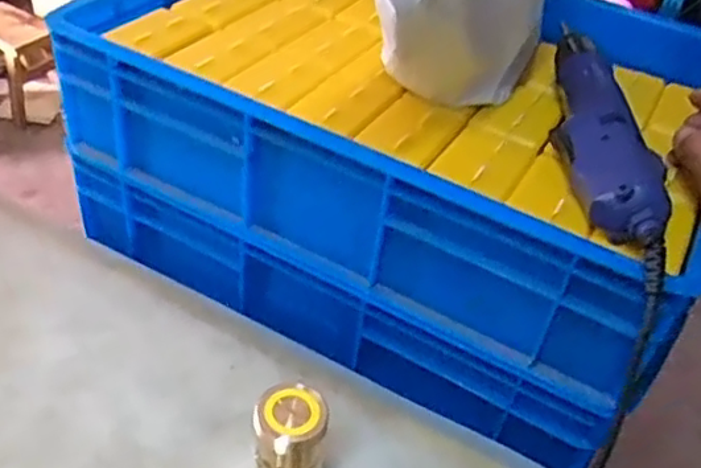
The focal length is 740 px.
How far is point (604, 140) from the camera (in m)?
0.454
